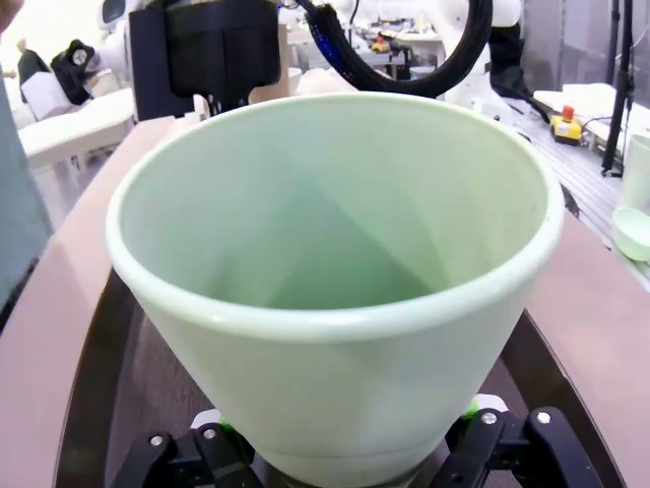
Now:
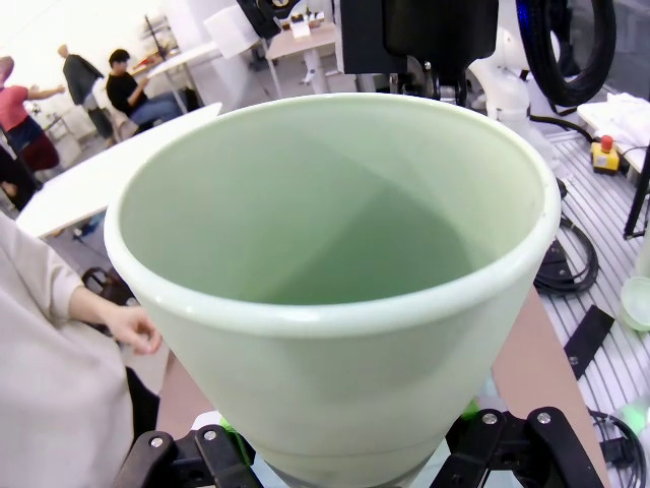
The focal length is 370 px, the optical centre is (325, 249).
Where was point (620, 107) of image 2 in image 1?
[573, 93]
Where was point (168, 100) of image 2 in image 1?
hidden
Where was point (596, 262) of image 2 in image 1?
[576, 206]
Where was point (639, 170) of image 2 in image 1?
[603, 136]
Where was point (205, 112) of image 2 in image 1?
hidden
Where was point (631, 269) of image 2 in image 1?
[613, 213]
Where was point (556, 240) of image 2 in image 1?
hidden
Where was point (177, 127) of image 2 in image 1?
[118, 99]
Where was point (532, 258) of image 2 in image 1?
on the gripper
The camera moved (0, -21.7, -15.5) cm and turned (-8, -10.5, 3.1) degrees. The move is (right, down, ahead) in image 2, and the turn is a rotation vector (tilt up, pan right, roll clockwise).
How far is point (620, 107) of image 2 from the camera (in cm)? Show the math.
In image 1: (573, 93)
Lens distortion: too large to triangulate
Estimated depth ≈ 82.7 cm
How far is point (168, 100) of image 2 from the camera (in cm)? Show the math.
In image 1: hidden, so can't triangulate
Estimated depth ≈ 328.3 cm
